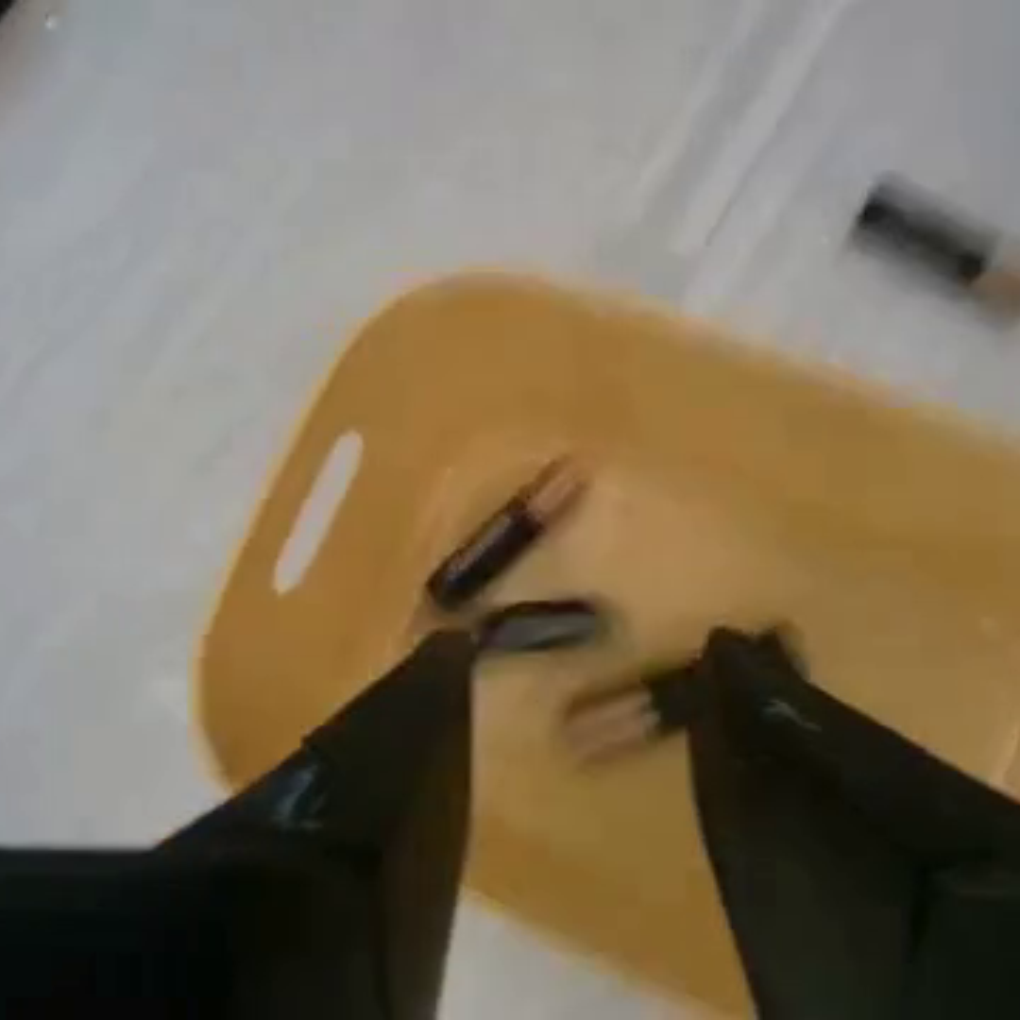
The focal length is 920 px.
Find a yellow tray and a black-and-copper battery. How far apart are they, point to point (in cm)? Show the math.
Yellow tray: pixel (1015, 610), depth ≈ 18.8 cm
Black-and-copper battery: pixel (474, 565), depth ≈ 20.1 cm
Difference in the image plane ≈ 11.2 cm
Depth difference = 20.1 − 18.8 = 1.3 cm
Total distance = √(difference in the image plane² + depth difference²) = √(11.2² + 1.3²) = 11.3 cm
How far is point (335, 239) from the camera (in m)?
0.239
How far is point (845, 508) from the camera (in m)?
0.192
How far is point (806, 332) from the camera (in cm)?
21.3
